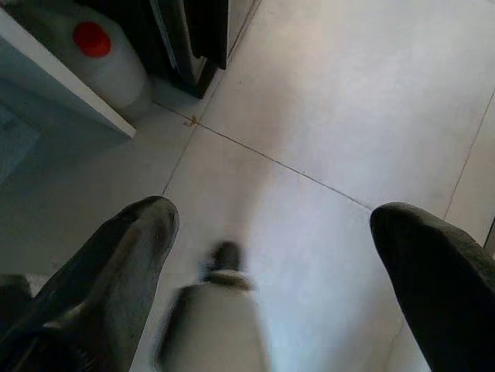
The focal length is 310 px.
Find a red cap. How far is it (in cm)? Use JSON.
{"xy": [92, 39], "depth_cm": 41.3}
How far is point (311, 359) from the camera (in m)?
0.631
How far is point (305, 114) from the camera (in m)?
0.659
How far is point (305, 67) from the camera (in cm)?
66.8
